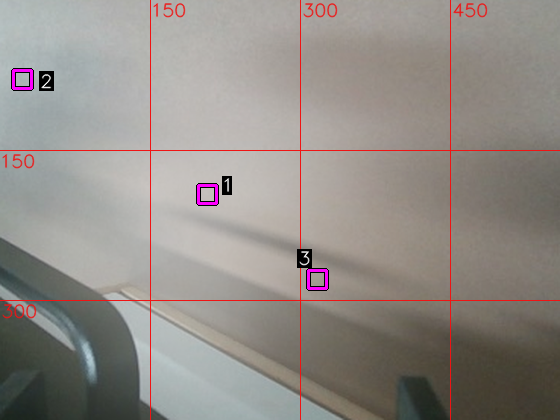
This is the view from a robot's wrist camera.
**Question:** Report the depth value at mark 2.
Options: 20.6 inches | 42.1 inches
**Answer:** 20.6 inches

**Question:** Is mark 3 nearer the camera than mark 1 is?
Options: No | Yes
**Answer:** Yes

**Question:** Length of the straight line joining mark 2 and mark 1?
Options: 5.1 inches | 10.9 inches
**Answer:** 10.9 inches

